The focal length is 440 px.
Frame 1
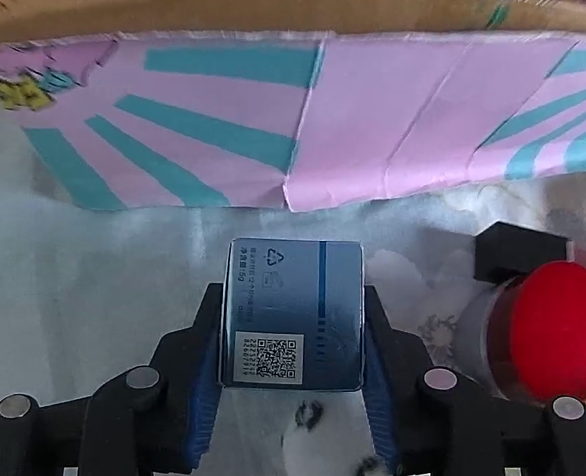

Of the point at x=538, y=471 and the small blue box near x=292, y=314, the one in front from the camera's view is the point at x=538, y=471.
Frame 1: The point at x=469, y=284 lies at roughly 17.1 centimetres from the camera.
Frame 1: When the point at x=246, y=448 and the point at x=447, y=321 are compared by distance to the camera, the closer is the point at x=246, y=448.
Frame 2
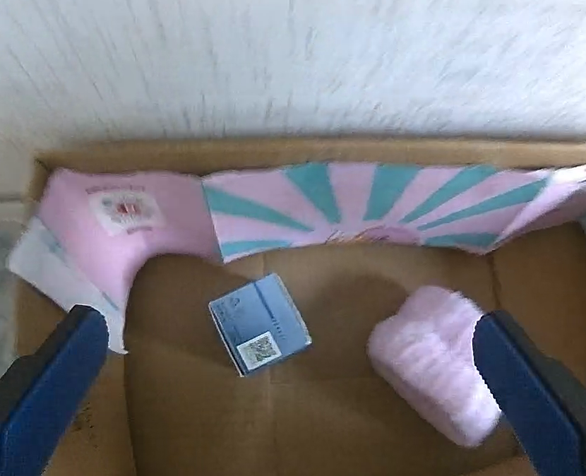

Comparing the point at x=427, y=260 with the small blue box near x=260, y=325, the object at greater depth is the point at x=427, y=260.
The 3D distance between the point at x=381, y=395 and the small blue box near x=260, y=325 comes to 7.7 centimetres.
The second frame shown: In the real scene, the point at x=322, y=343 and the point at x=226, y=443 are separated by 7.5 centimetres, point to point.
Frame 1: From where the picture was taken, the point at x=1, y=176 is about 16.4 centimetres away.
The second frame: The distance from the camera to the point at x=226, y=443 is 20.9 centimetres.
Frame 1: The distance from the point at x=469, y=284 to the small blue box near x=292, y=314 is 10.0 centimetres.
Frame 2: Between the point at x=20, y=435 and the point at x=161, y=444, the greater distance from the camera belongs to the point at x=161, y=444.
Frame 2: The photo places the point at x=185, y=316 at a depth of 23.2 centimetres.
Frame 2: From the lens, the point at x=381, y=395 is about 22.2 centimetres away.
